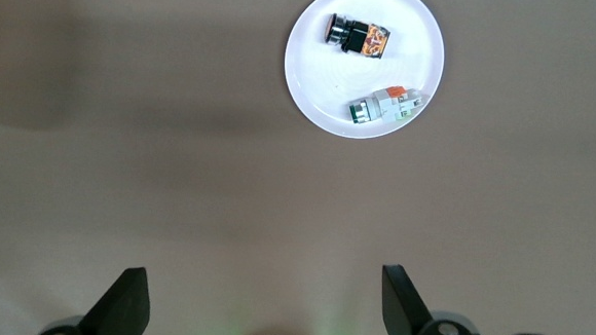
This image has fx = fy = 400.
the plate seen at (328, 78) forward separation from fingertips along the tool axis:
309 mm
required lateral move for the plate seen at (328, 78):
right
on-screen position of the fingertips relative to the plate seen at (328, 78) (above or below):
below
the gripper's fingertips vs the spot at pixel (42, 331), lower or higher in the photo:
higher
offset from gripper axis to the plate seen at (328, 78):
right by 57 mm, then up by 83 mm
